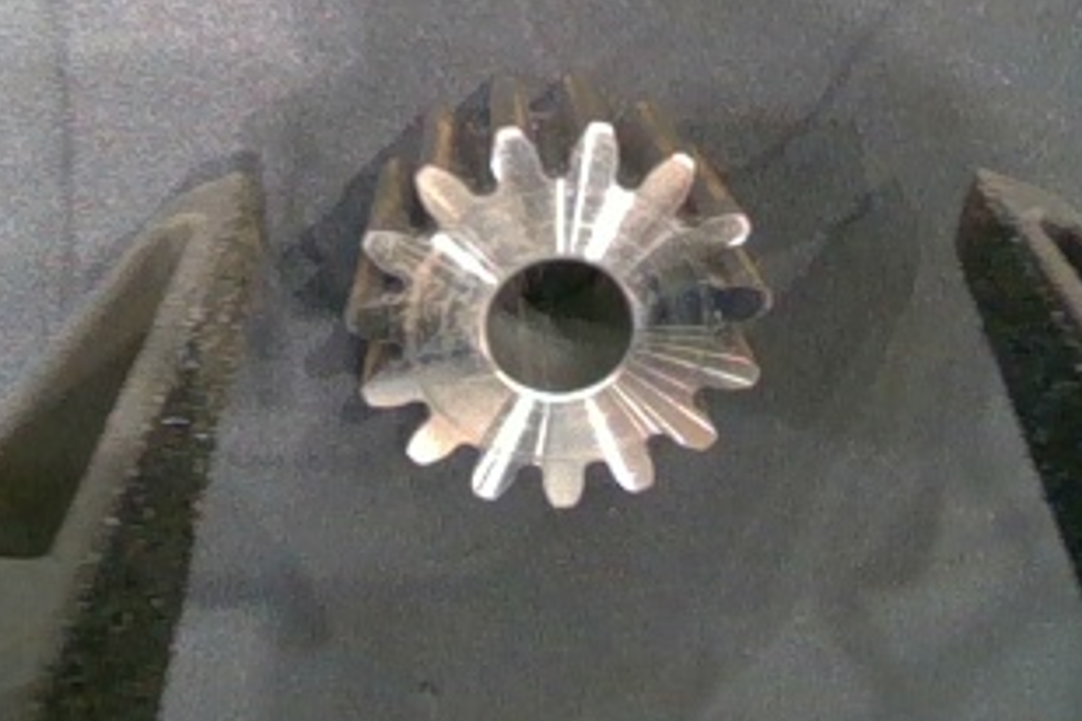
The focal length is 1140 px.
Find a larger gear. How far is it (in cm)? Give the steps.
Pixel: (562, 292)
Opposite edges: (359, 273), (757, 312)
Apparent size = sqrt((757 - 359)^2 + (312 - 273)^2) = 400 px
Real size ≈ 3.9 cm
Distance = focal length * real size / apparent size = 1140 * 3.9 / 400 = 11.1 cm
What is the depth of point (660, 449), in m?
0.147
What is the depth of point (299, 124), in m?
0.131
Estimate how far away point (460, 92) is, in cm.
13.0
